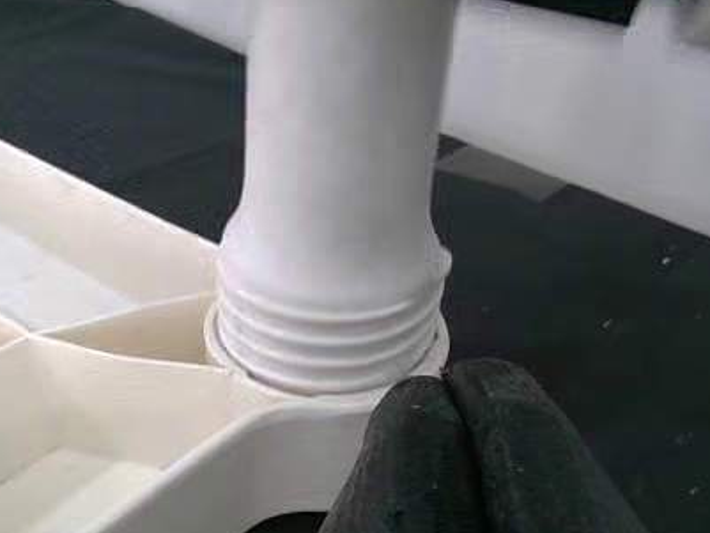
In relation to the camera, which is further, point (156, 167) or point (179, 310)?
point (156, 167)

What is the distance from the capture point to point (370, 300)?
0.515ft

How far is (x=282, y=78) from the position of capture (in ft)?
0.452

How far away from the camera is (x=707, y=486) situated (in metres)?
0.210

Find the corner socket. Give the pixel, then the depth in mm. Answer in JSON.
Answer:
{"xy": [234, 370], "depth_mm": 166}

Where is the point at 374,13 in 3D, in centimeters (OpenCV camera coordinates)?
(0.3, -4.3, 12.7)

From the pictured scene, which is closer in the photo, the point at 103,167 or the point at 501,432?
the point at 501,432

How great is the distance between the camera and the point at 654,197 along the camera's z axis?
388 mm

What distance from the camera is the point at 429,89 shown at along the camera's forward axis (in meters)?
0.143

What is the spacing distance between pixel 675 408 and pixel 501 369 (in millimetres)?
183

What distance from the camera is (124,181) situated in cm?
33.9

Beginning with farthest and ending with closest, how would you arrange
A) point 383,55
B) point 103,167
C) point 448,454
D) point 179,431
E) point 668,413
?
1. point 103,167
2. point 668,413
3. point 179,431
4. point 383,55
5. point 448,454

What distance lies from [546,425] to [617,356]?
205 mm

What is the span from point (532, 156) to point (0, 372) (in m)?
0.321

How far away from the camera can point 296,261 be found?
0.505ft

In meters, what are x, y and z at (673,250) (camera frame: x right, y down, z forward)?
(0.151, -0.008, 0.333)

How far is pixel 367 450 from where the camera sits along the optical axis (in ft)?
0.254

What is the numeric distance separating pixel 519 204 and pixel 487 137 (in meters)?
0.087
